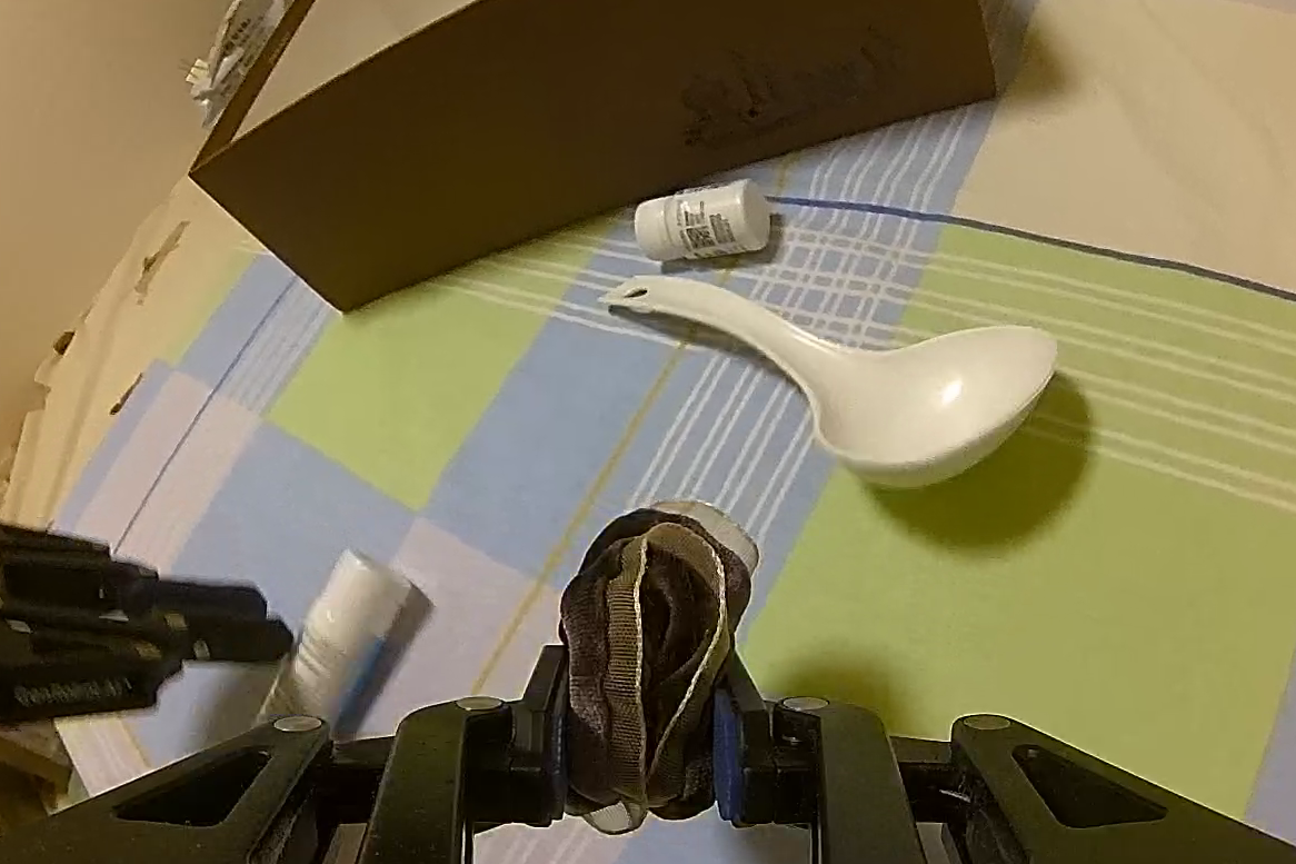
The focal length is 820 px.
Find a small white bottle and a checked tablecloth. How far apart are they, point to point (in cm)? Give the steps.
Small white bottle: at (704, 222), depth ≈ 29.3 cm
Checked tablecloth: at (1143, 589), depth ≈ 18.5 cm
Offset across the image ≈ 16.3 cm
Depth offset = 29.3 - 18.5 = 10.8 cm
Distance = √(offset across the image² + depth offset²) = √(16.3² + 10.8²) = 19.6 cm
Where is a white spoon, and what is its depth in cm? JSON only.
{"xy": [876, 389], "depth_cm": 22.5}
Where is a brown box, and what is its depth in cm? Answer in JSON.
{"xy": [598, 67], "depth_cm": 28.7}
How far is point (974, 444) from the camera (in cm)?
19.3
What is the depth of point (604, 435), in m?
0.295
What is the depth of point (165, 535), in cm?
40.0
